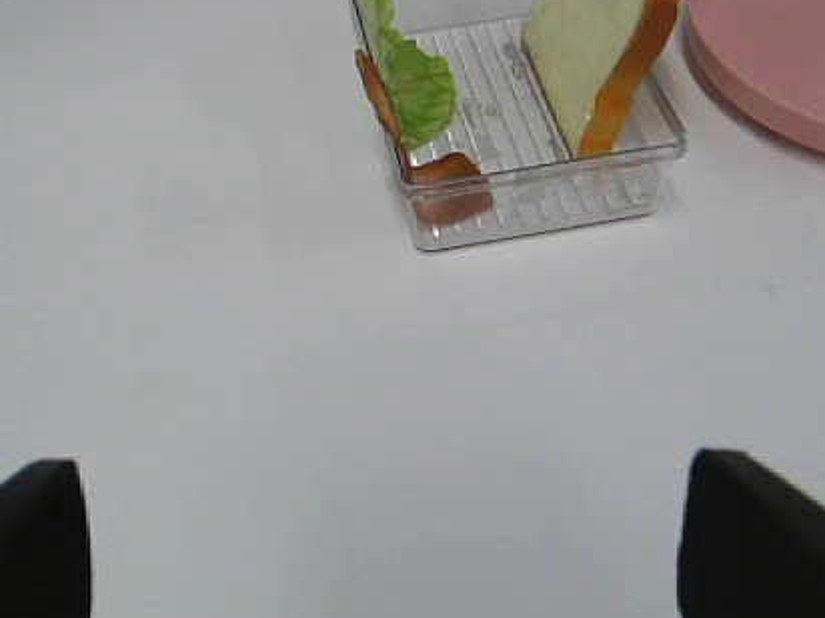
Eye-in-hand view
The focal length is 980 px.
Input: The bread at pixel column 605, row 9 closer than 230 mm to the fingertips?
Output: No.
